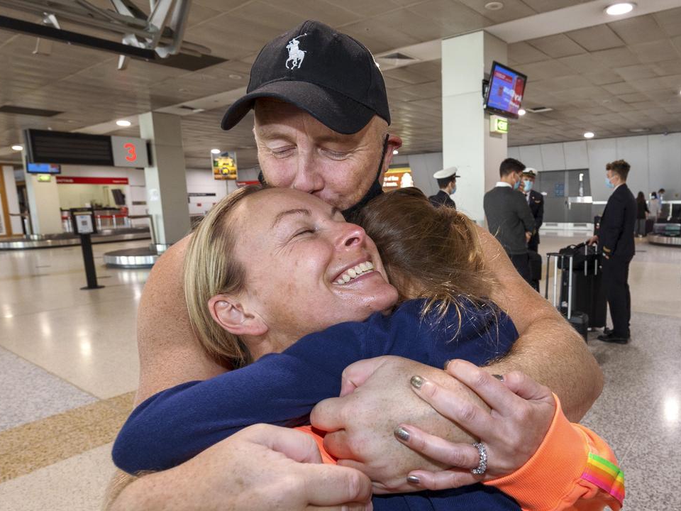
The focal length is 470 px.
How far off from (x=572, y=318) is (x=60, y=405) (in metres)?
4.37

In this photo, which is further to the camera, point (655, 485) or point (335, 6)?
point (335, 6)

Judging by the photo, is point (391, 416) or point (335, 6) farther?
point (335, 6)

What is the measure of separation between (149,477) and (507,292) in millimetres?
824

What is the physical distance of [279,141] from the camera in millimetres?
1090

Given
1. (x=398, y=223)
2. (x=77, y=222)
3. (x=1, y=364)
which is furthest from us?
(x=77, y=222)

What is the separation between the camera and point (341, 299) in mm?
930

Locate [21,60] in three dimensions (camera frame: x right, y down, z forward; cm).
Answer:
(-519, -318, 802)

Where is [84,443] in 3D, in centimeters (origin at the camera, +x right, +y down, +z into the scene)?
(-162, 119, 309)

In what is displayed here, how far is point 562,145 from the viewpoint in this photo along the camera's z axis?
2155 centimetres

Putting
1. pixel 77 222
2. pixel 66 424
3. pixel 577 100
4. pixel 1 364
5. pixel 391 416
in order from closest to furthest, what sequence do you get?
1. pixel 391 416
2. pixel 66 424
3. pixel 1 364
4. pixel 77 222
5. pixel 577 100

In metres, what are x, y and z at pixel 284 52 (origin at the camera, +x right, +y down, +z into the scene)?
(-0.12, -0.44, 1.02)

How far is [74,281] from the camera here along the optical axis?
393 inches

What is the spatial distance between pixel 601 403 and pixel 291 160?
3.37 m

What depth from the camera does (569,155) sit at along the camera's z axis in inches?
848

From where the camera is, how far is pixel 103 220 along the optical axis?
24689mm

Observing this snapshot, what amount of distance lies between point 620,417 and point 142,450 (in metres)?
3.41

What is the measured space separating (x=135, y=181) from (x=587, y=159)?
24.0 meters

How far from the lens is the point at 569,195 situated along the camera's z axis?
22.6 m

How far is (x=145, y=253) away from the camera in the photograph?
41.7ft

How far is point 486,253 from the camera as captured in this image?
1.17 metres

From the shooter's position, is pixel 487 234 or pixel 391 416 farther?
pixel 487 234

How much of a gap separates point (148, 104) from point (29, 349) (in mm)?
8114
